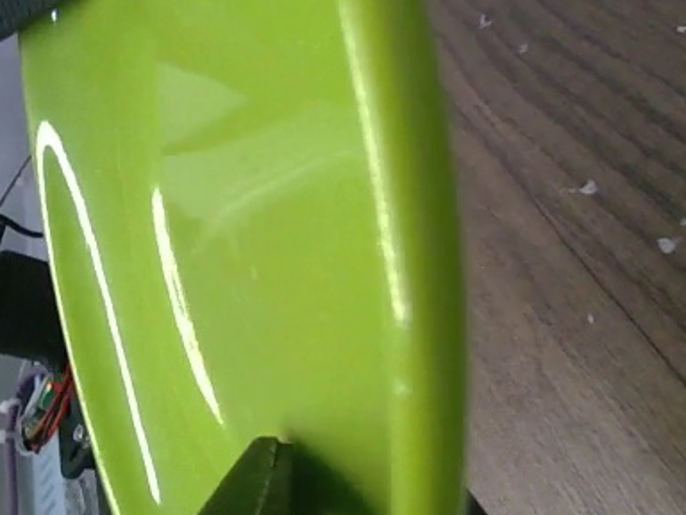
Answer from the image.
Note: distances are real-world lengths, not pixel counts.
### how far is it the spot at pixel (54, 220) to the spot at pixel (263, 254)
Straight line: 9.5 centimetres.

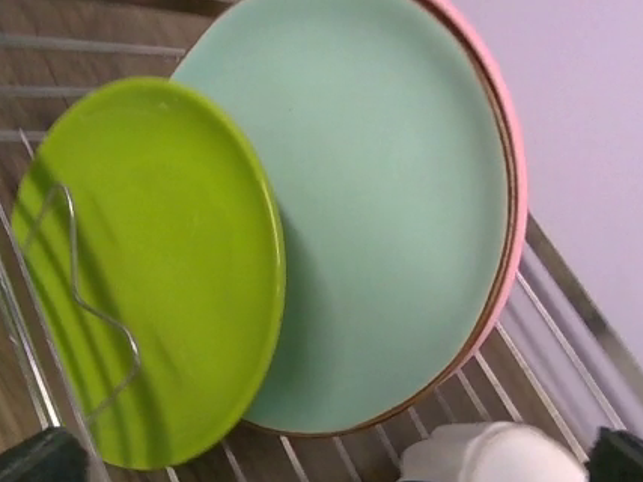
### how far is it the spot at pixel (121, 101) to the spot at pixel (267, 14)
Straight line: 8.0 centimetres.

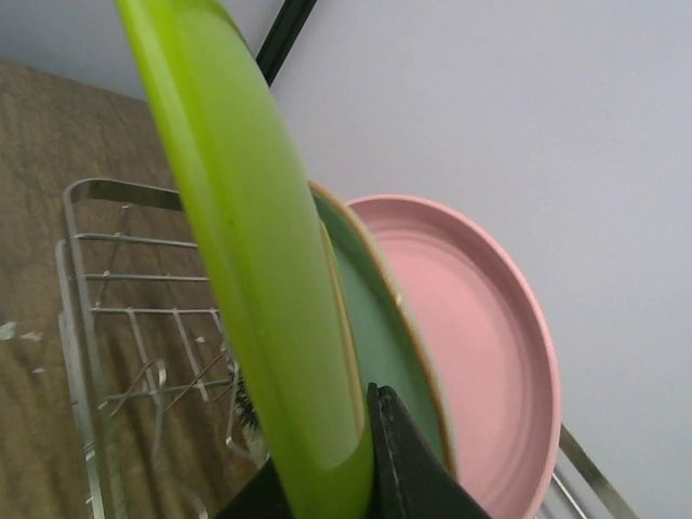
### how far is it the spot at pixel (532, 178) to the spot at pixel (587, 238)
Straight line: 7.4 centimetres.

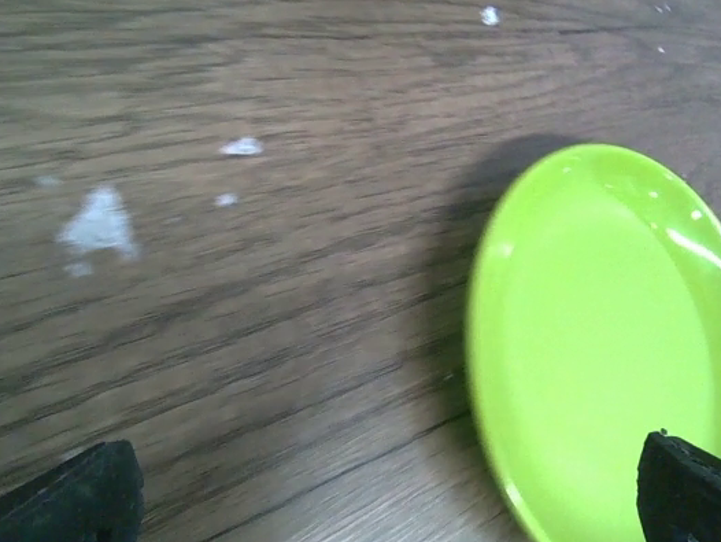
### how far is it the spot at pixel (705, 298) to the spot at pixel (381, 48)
Straight line: 16.3 centimetres.

